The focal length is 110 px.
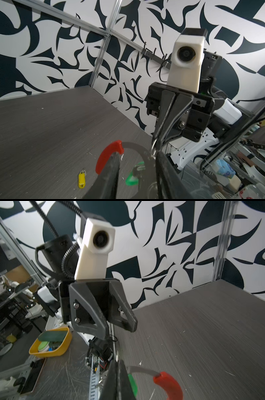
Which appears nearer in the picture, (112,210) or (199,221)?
(112,210)

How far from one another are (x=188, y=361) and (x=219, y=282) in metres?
0.53

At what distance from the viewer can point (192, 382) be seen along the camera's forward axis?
0.41 meters

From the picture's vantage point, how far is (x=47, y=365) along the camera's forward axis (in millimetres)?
554

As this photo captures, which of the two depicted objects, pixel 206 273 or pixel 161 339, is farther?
pixel 206 273

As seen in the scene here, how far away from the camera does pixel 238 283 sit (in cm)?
71.3

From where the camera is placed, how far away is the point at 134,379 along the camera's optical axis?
1.452 feet

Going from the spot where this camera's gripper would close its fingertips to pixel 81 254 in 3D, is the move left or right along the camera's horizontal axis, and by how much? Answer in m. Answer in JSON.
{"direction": "left", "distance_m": 0.052}

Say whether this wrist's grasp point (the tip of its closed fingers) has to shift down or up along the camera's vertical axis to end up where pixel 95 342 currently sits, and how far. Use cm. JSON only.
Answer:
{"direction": "down", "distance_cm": 10.8}

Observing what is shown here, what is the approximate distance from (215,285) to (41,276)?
1.01 metres

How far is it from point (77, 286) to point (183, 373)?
18.42 inches

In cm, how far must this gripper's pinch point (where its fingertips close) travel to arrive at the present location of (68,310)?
11.2

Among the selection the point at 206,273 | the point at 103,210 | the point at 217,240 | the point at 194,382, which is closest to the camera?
the point at 194,382

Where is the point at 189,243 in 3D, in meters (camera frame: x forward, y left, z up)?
(0.673, -0.306, 0.298)

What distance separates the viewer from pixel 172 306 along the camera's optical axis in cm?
69.0

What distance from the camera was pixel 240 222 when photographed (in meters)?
0.61

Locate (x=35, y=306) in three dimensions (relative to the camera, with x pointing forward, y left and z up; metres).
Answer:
(0.988, 0.979, -0.059)

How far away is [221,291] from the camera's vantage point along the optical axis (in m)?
0.70

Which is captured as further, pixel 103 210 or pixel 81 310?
pixel 103 210

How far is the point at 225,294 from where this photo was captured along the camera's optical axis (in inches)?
26.39

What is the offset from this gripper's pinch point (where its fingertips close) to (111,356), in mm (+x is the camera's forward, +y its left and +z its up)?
(415, 87, -190)

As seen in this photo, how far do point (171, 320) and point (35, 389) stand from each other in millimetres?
750

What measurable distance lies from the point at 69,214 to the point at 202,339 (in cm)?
76.5

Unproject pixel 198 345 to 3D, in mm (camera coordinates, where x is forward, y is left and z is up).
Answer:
(493, -264, -172)

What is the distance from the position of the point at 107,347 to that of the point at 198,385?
339mm

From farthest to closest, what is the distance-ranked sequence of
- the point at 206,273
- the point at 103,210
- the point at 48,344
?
the point at 206,273
the point at 48,344
the point at 103,210

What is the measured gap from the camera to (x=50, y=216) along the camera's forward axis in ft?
1.47
